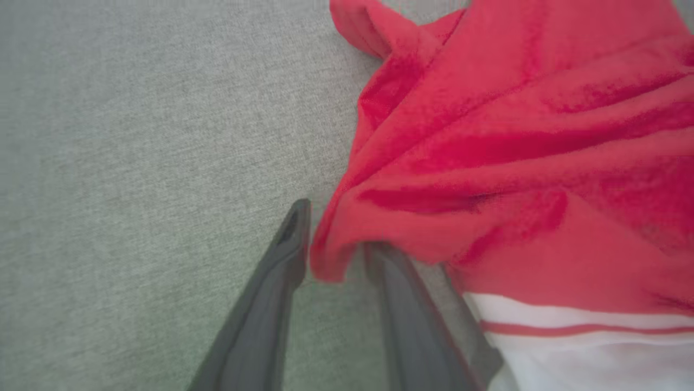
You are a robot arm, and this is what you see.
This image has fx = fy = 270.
(1) hey which is further back, the spot at pixel (190, 118) or the garment at (515, 136)
A: the garment at (515, 136) B: the spot at pixel (190, 118)
Solution: B
(2) need distance the spot at pixel (190, 118) to the spot at pixel (565, 98)
A: 17.9 centimetres B: 58.7 centimetres C: 39.5 centimetres D: 26.6 centimetres
Solution: A
(3) Need depth of the spot at pixel (360, 324) from the camera.
A: 7.0 centimetres B: 4.6 centimetres C: 10.7 centimetres D: 16.4 centimetres
Solution: C
